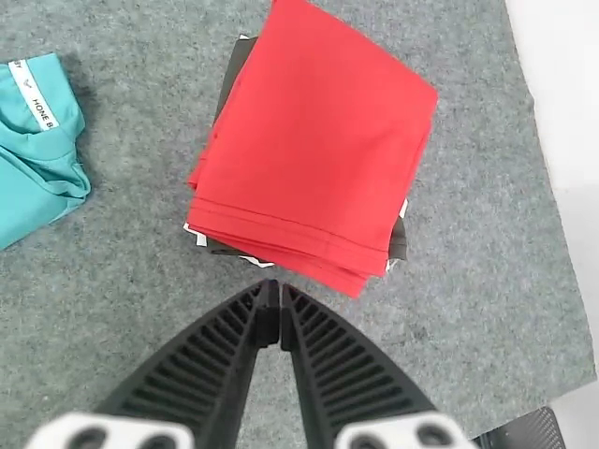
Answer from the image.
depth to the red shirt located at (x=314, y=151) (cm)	28.5
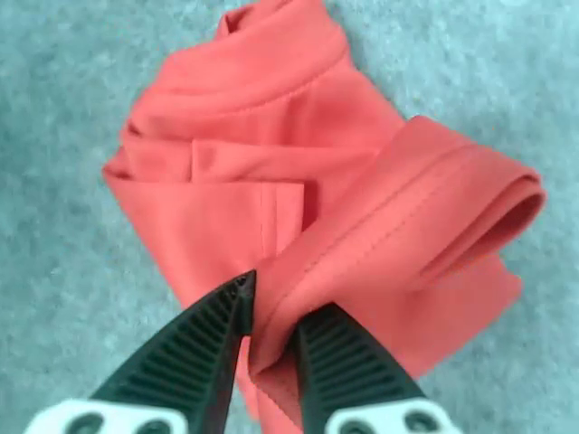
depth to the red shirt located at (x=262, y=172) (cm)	16.9
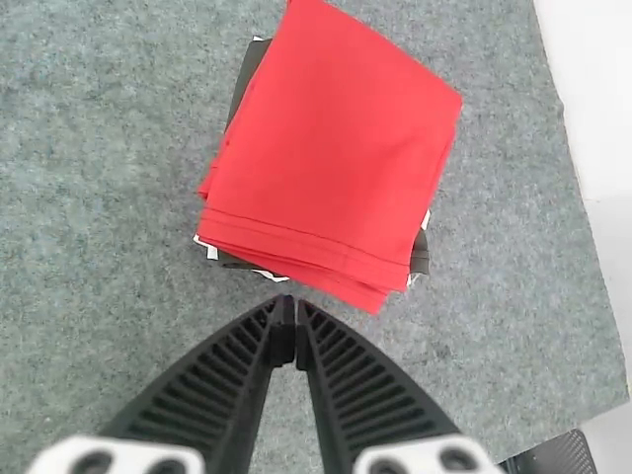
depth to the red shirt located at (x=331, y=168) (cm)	28.4
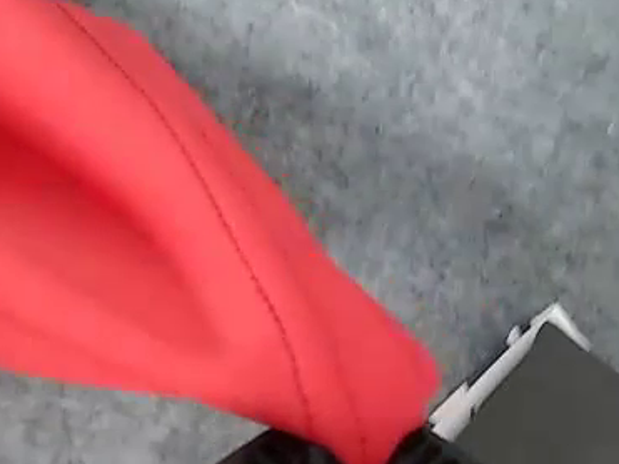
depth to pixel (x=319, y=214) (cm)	22.9
